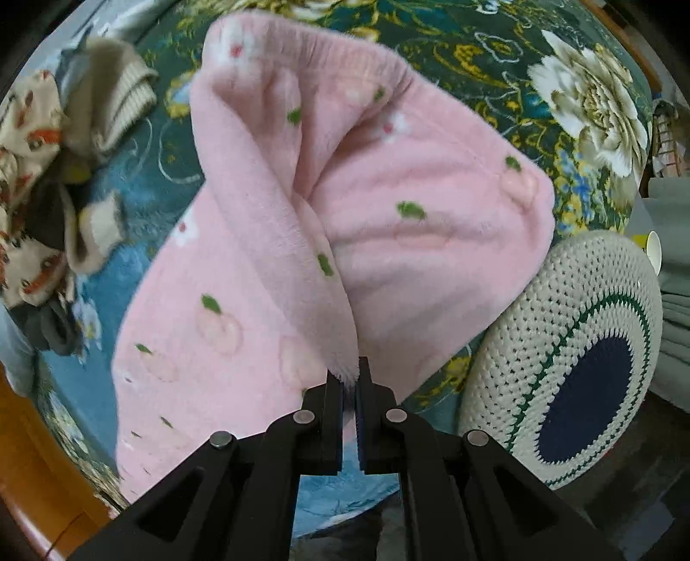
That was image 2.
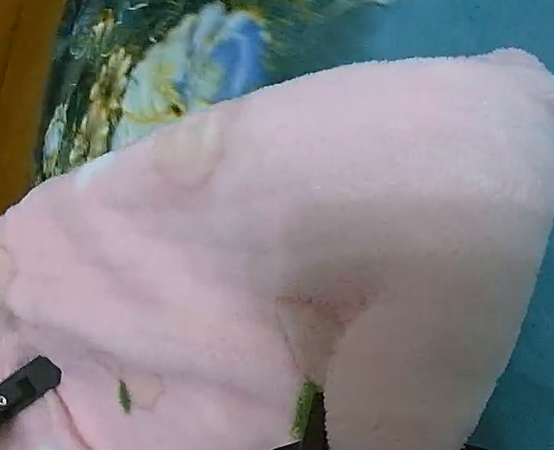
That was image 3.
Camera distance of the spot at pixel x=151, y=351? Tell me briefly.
It's about 16.4 cm away.
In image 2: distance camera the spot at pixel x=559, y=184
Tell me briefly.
Around 16.7 cm.
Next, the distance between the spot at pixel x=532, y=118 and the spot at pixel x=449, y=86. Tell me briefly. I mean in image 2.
I get 8.5 cm.
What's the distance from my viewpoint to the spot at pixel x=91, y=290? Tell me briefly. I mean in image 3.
Roughly 17.3 cm from the viewpoint.
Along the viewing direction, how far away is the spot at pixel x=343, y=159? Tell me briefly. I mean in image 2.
About 14.4 cm from the camera.
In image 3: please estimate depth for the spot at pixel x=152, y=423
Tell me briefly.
Depth: 17.0 cm.
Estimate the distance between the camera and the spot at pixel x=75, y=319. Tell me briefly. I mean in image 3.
Close to 17.8 cm.
